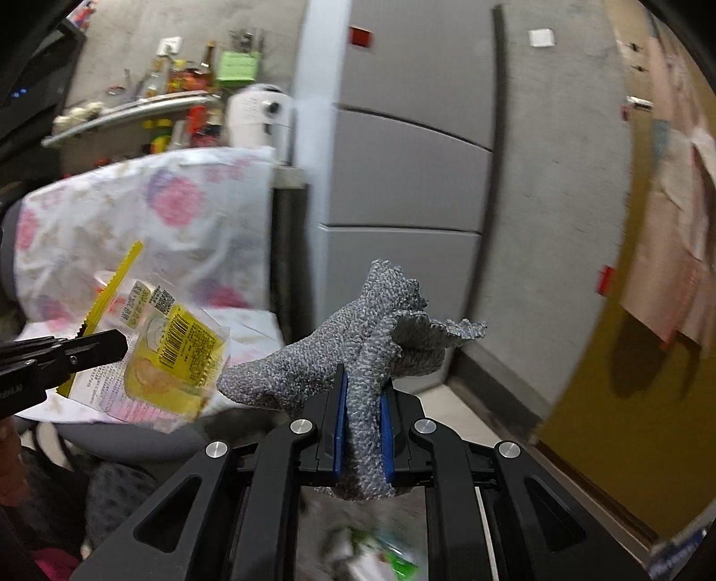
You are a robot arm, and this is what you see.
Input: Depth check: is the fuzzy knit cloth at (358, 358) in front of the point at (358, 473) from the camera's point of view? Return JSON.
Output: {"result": false}
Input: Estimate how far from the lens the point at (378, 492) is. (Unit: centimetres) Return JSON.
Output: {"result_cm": 8.1}
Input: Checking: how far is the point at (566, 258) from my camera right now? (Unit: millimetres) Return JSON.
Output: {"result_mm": 606}
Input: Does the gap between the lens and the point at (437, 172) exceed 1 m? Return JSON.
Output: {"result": false}
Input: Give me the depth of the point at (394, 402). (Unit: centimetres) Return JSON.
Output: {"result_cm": 9.5}
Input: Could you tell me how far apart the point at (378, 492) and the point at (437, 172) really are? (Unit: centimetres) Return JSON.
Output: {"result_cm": 70.6}
